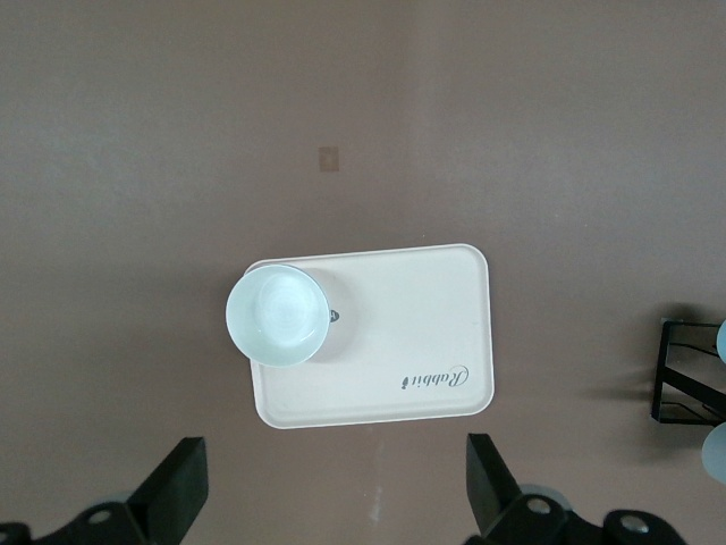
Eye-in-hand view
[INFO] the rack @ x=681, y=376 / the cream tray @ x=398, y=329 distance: 13 inches
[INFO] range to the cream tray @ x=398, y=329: 22 inches
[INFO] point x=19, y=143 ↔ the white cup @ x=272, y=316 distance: 15 inches
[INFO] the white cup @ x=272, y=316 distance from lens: 21 inches
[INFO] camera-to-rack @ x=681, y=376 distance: 20 inches
